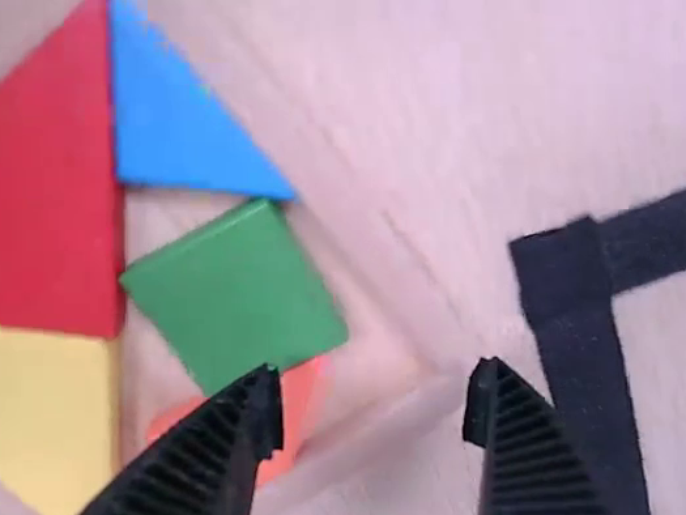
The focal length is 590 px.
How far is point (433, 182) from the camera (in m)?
0.124
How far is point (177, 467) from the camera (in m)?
0.097
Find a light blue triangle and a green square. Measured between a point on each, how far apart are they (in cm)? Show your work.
Light blue triangle: at (173, 124), depth ≈ 11.3 cm
Green square: at (233, 294), depth ≈ 12.7 cm
Difference across the image ≈ 3.3 cm
Depth difference = 12.7 - 11.3 = 1.4 cm
Straight-line distance = √(difference across the image² + depth difference²) = √(3.3² + 1.4²) = 3.6 cm
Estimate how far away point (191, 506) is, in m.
0.090
